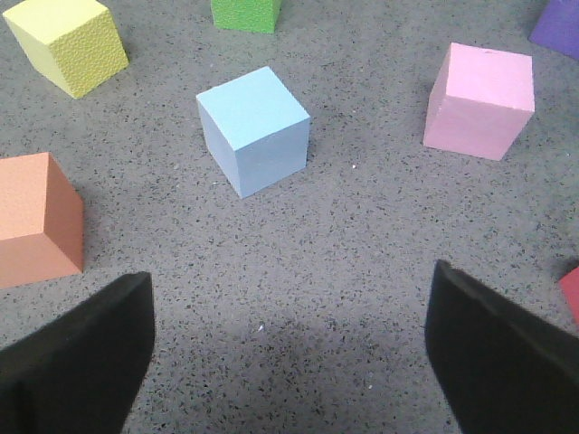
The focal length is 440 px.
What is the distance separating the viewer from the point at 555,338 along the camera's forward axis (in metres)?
0.07

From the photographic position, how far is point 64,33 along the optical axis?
350 millimetres

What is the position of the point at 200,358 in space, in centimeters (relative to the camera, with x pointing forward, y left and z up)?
(27.9, 5.6, -10.1)

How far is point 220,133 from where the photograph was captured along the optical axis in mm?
304

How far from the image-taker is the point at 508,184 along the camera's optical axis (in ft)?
1.16

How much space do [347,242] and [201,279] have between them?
0.11 m

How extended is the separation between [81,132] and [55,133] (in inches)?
0.83

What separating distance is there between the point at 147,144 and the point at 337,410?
0.25 meters

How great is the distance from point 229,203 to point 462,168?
0.19 m

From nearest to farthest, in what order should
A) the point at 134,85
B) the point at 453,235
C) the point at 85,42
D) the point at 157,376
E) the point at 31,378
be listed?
the point at 31,378
the point at 157,376
the point at 453,235
the point at 85,42
the point at 134,85

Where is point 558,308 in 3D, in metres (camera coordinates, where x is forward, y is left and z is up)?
(0.300, -0.180, -0.075)

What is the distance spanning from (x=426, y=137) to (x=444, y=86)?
45mm

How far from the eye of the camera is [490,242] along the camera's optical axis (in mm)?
325

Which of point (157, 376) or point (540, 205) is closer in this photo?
point (157, 376)

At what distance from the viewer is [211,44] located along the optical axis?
1.427 ft

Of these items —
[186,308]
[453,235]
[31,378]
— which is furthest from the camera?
[453,235]

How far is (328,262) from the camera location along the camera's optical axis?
314mm

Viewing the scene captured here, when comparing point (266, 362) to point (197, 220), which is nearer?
point (266, 362)

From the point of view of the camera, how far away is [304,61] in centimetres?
42.5

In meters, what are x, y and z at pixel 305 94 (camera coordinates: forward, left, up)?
(0.402, -0.014, 0.093)

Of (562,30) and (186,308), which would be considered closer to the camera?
(186,308)

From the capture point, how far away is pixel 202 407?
0.26 meters

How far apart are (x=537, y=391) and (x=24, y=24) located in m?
0.41
